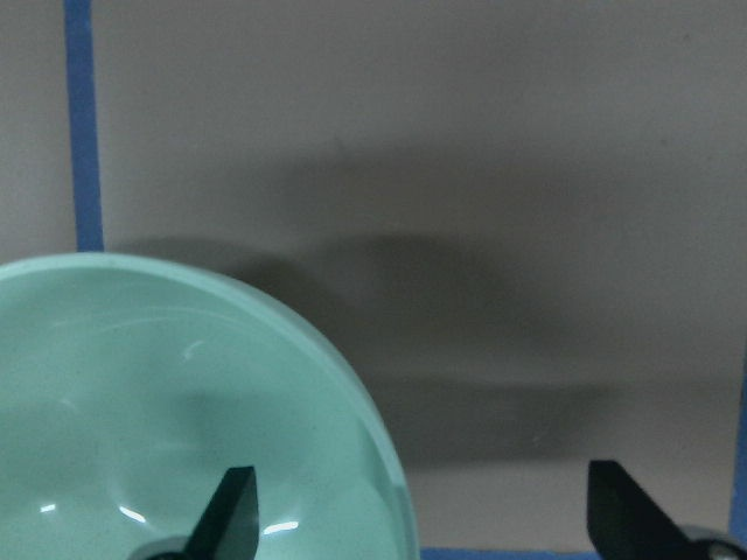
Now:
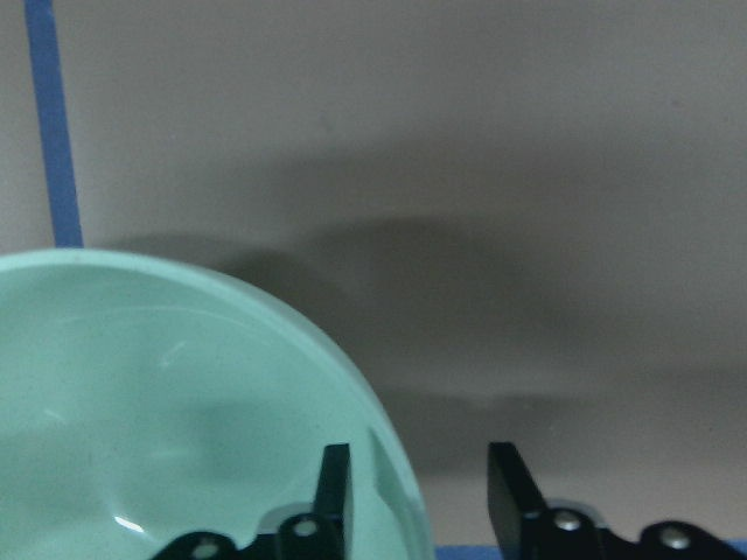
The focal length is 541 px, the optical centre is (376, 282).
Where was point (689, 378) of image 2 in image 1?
[666, 399]
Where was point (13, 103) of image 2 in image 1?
[46, 107]
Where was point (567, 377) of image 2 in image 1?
[553, 392]
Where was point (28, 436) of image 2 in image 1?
[41, 422]
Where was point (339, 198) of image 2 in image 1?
[347, 213]
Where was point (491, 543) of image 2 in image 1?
[475, 547]
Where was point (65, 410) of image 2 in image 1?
[78, 398]
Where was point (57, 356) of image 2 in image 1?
[74, 347]
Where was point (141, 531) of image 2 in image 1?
[142, 520]
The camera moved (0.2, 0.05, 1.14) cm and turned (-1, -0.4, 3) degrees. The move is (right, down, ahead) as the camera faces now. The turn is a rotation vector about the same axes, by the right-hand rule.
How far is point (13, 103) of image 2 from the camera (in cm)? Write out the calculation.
In image 1: (46, 107)
Lens distortion: small
Corrected for the turn = (46, 107) rotated by (1, 0.4, -3) degrees = (40, 115)
Shift in x = 40 - 13 = 27 px
Pixels from centre = 40 - 376 = -336 px
Depth = (focal length × move right - pixels from centre × move ahead) / shift = (541 × 0.2 - (-336) × 1.14) / 27 = (108.2 - (-383.04)) / 27 = 491.24 / 27 = 18.2 cm
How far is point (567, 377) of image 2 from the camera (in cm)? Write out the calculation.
In image 1: (553, 392)
Lens distortion: small
Corrected for the turn = (553, 392) rotated by (1, 0.4, -3) degrees = (562, 373)
Shift in x = 562 - 567 = -5 px, too small to triangulate
Depth by eye ≈ 18.0 cm
